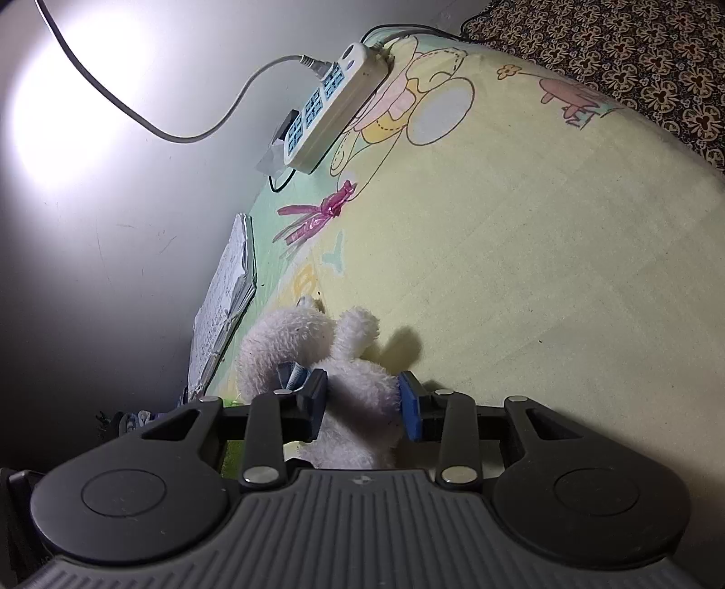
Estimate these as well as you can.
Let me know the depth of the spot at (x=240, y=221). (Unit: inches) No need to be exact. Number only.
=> 21
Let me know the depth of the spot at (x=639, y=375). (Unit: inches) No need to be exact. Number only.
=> 3
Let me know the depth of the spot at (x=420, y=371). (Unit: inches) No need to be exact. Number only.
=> 7
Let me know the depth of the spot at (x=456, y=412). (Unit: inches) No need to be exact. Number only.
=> 3
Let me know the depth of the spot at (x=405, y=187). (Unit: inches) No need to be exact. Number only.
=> 9
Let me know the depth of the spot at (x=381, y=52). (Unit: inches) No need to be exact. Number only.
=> 12
